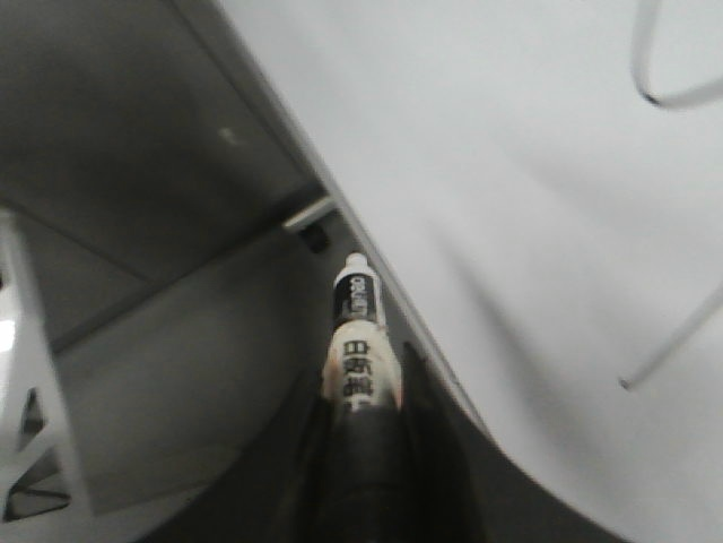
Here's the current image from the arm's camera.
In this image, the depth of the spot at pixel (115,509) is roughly 593 millimetres.
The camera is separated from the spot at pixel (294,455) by 79 millimetres.
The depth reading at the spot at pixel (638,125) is 213 millimetres.
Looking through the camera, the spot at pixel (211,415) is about 1249 millimetres away.
